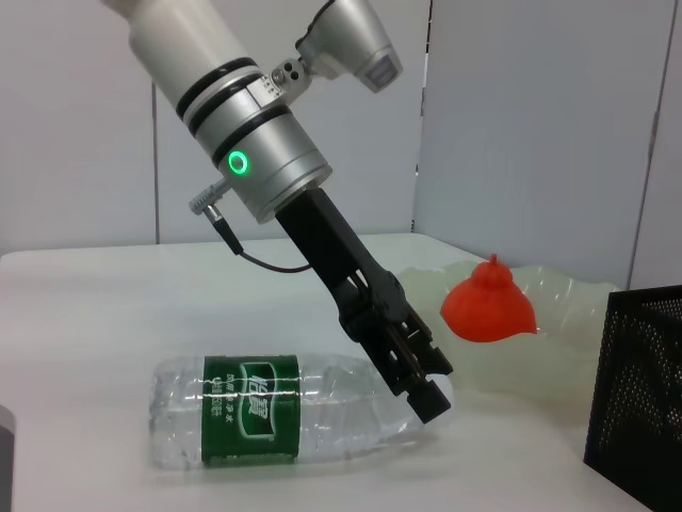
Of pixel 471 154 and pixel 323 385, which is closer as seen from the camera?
pixel 323 385

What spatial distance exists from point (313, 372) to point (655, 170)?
469 mm

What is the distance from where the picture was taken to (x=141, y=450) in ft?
1.279

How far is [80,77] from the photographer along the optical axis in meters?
0.819

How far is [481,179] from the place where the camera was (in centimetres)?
91.5

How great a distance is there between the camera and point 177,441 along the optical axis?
1.199 ft

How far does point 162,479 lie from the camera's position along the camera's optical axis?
14.23 inches

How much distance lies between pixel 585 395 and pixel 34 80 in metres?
0.719

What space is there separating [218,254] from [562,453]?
55.5cm

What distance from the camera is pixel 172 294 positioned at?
0.680 metres

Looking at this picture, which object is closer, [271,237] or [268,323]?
[268,323]

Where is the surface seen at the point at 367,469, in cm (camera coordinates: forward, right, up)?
(38.2, 1.1, -12.5)

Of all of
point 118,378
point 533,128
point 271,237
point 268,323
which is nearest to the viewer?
point 118,378

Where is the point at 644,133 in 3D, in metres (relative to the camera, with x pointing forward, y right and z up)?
(0.678, 0.308, 0.129)

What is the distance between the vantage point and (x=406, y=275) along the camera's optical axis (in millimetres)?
598

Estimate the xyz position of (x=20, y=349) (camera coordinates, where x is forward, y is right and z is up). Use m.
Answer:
(0.526, -0.264, -0.074)

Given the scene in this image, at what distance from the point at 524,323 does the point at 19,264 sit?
1.887 ft

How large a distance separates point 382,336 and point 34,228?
0.640 metres

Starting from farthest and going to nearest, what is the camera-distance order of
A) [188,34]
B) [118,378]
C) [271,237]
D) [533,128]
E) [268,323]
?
[271,237] > [533,128] > [268,323] > [118,378] > [188,34]

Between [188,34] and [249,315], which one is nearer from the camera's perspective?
[188,34]

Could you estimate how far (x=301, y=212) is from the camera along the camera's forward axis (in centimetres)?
36.3

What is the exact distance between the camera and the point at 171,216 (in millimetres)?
901

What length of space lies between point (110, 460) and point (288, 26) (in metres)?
0.692
